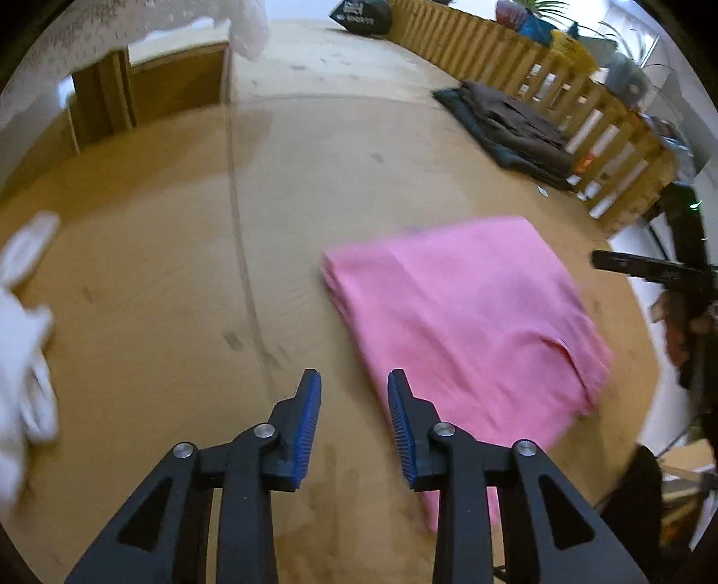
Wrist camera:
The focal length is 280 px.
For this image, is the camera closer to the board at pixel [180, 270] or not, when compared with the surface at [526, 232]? Yes
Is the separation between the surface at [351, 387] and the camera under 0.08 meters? No
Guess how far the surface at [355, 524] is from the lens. About 0.134 meters
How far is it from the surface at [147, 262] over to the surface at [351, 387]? About 0.187 meters
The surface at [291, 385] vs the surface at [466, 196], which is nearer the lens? The surface at [291, 385]
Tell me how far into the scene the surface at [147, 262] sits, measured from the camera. About 0.177 meters
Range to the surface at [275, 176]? About 0.238 meters
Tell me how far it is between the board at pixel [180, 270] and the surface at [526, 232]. About 0.350 meters
